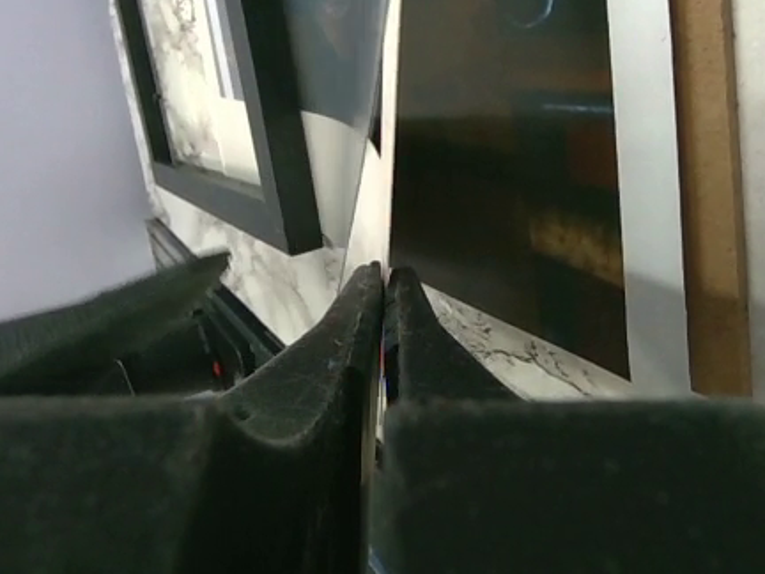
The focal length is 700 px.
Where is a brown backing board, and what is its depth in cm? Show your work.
Pixel: (700, 15)
Edge pixels: (674, 78), (733, 75)
Size in pixels = √((733 - 674)² + (78 - 75)²) = 59 px
Real size ≈ 1.0 cm
Distance from the camera = focal length × real size / size in pixels = 700 × 1.0 / 59 = 11.9 cm
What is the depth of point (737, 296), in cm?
11.8
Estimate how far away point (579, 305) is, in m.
0.154
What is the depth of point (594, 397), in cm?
16.3
